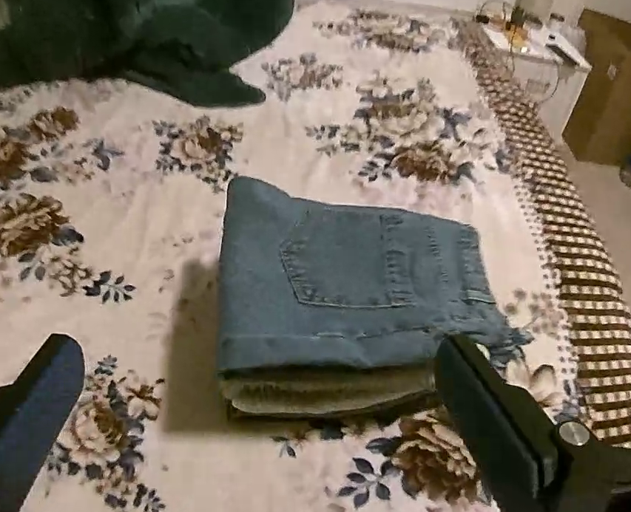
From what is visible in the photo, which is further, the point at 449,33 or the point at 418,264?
the point at 449,33

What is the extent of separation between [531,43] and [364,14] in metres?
0.674

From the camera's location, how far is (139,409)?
0.554 metres

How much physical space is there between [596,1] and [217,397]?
2126 mm

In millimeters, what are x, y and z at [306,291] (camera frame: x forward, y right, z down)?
(462, -9, 36)

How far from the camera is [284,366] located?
43.6 centimetres

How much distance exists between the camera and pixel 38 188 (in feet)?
2.483

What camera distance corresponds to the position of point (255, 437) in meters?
0.554

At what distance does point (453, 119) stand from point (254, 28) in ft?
1.982

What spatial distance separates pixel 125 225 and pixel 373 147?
525 mm

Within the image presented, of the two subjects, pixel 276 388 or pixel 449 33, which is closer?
pixel 276 388

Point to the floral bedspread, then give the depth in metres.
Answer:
(32, 239), 0.687 metres

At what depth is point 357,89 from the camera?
3.490 ft

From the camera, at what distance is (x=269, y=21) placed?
1192 mm

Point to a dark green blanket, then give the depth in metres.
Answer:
(143, 9), 0.881 metres

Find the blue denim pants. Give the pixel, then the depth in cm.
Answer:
(350, 290), 47.1 cm

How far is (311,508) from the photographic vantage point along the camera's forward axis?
507 mm

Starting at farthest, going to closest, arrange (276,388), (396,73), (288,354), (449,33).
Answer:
(449,33), (396,73), (276,388), (288,354)

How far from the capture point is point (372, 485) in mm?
529

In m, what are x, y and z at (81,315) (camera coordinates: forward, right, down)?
(0.621, -0.351, 0.099)
